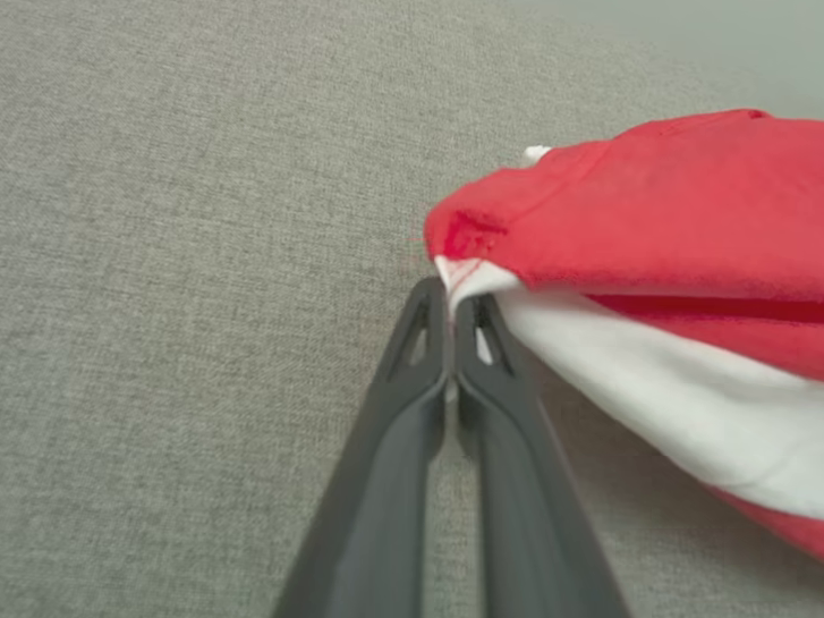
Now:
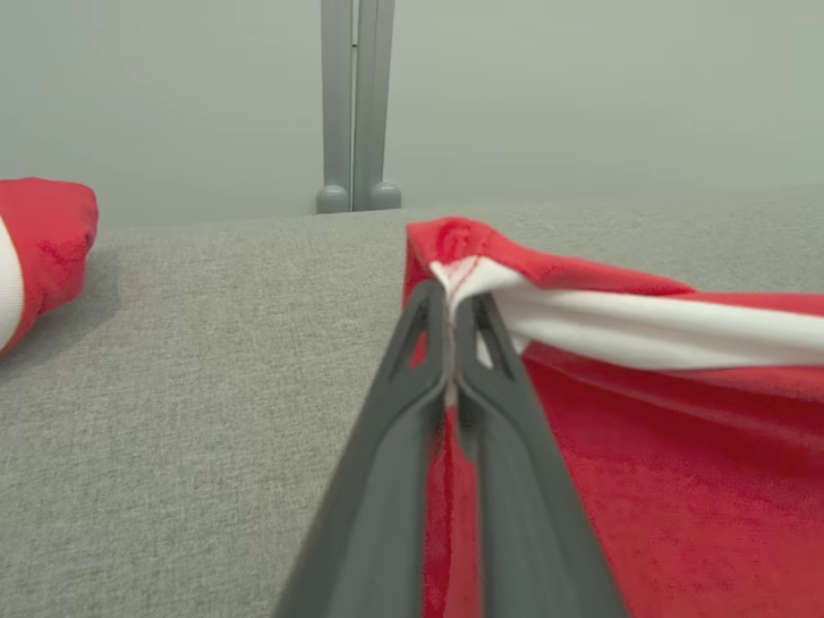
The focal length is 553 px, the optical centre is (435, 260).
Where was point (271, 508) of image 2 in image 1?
[364, 87]
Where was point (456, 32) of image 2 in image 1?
out of view
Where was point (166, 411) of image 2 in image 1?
[296, 8]
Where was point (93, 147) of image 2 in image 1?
out of view
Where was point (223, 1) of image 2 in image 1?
out of view
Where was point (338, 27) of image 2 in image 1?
out of view
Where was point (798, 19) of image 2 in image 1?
out of view
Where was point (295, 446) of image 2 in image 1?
[391, 65]
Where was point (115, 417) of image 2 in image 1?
out of view
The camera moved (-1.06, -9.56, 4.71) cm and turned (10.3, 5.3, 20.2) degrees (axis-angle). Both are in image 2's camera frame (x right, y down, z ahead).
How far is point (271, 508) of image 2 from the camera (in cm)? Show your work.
In image 1: (364, 87)
Lens distortion: small
Without the rotation = (364, 87) rotated by (-10.3, -5.3, -20.2) degrees = (278, 230)
Disparity in y = 230 - 508 = -278 px
Pixels from centre = 230 - 260 = -30 px
Depth = (focal length * move down - pixels from centre * move ahead) / disparity = (553 * (-9.56) - (-30) * 4.71) / (-278) = (-5286.68 - (-141.3)) / (-278) = -5145.38 / (-278) = 18.5 cm
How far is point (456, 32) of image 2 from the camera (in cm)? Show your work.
In image 1: out of view, so can't triangulate
Estimated depth ~ 61.9 cm
